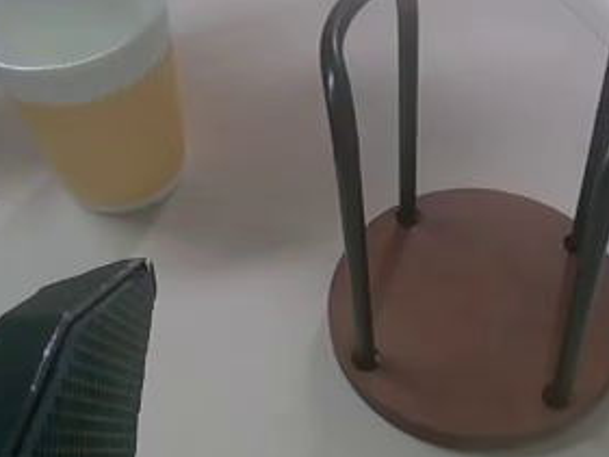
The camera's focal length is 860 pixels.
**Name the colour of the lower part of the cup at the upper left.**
The lower part of the cup is yellow-orange.

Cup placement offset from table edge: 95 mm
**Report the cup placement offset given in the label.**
The cup placement offset is 95 mm.

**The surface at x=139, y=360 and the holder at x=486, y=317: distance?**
211 millimeters

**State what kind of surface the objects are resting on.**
A plain, whitish flat surface

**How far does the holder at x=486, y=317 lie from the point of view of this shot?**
291 millimeters

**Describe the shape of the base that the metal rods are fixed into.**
The base is a flat, round disc.

